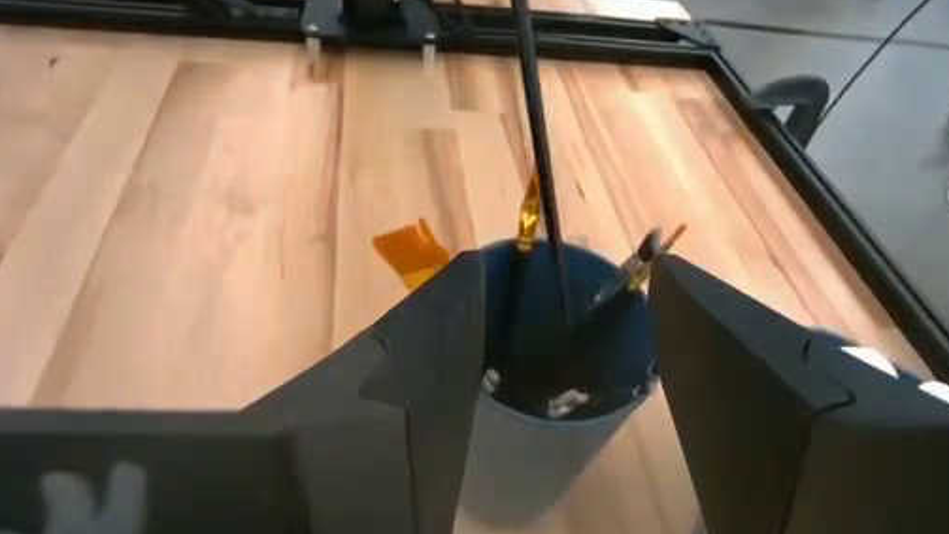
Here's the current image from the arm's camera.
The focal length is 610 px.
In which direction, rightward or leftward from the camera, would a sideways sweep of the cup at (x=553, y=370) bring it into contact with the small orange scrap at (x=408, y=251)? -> leftward
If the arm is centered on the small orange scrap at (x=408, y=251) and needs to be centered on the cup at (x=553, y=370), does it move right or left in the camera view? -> right
